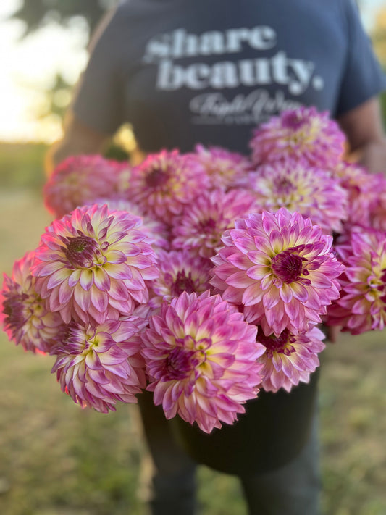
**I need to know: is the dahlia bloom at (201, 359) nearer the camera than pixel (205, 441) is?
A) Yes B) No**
A

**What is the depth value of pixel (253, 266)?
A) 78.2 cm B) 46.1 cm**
A

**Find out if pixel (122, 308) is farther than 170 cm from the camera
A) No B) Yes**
A

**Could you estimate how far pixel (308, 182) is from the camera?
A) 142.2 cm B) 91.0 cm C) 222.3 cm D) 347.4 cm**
B

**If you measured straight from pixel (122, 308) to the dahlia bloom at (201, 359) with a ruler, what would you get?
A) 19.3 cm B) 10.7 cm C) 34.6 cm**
B

